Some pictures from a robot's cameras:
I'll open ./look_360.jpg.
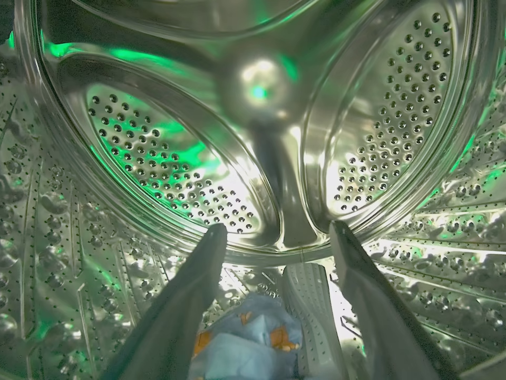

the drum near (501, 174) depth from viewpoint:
207 mm
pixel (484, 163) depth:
226 mm
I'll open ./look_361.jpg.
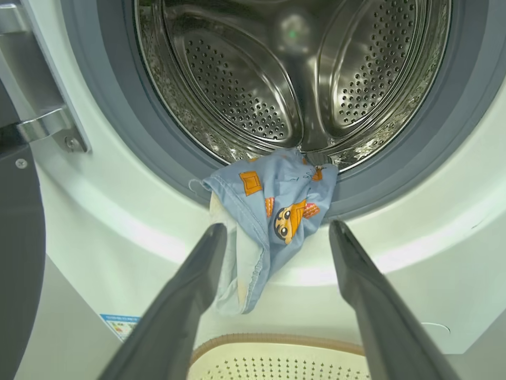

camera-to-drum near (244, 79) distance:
518 mm
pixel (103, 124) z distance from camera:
227 mm
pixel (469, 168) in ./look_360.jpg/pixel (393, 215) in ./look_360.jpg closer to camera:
Pixel (469, 168) in ./look_360.jpg
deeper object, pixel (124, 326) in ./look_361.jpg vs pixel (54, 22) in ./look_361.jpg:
Pixel (124, 326) in ./look_361.jpg
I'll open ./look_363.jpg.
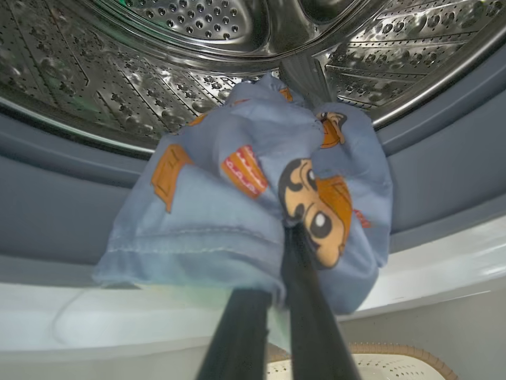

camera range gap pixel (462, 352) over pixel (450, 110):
198 mm
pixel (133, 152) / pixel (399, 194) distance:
172 mm
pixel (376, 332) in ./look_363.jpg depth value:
360 mm
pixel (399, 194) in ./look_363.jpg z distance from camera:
138 mm
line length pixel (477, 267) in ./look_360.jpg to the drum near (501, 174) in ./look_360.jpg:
88 mm
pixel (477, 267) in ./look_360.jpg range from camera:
209 mm
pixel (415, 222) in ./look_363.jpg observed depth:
126 mm
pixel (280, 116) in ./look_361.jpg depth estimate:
549 mm
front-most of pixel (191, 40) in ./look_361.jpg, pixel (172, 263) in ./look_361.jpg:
Pixel (172, 263) in ./look_361.jpg
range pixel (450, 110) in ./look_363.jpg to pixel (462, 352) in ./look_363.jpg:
388 mm
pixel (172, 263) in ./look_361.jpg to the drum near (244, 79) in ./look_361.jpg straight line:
380 mm
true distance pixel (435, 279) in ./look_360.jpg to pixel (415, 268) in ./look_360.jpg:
23 mm
